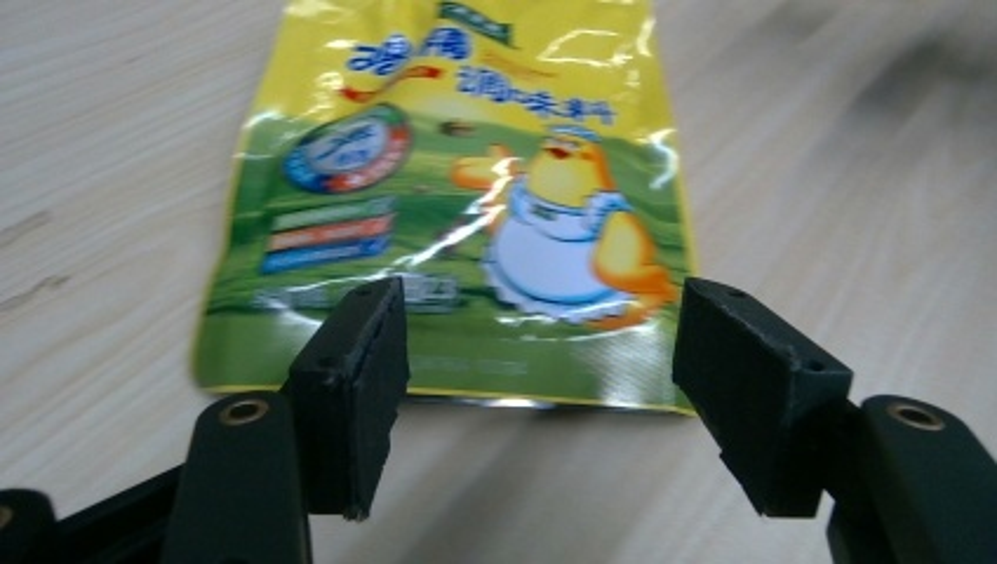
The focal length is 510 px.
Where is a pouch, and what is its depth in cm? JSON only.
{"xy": [471, 200], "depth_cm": 15.2}
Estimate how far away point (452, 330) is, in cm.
13.4
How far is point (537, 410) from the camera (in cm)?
14.6
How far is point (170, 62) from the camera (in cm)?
20.6
